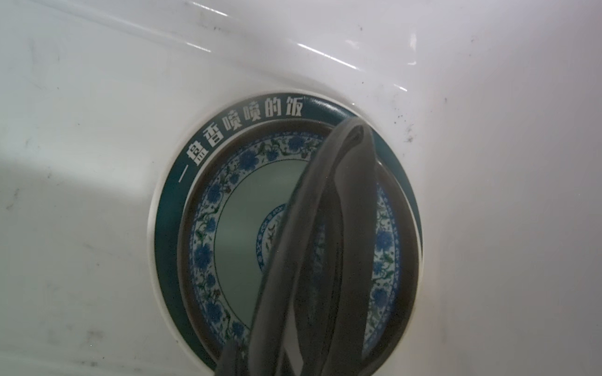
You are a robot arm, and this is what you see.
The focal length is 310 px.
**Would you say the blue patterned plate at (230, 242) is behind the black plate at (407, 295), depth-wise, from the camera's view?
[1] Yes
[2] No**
[2] No

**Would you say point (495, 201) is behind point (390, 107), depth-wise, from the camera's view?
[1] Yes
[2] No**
[2] No

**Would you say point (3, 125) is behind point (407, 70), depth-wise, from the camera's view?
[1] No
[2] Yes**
[1] No

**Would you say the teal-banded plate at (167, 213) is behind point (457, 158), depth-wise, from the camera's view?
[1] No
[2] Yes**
[1] No

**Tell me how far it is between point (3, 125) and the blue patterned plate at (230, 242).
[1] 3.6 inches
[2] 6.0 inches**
[2] 6.0 inches

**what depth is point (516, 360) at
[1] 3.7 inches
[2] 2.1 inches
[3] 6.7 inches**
[3] 6.7 inches

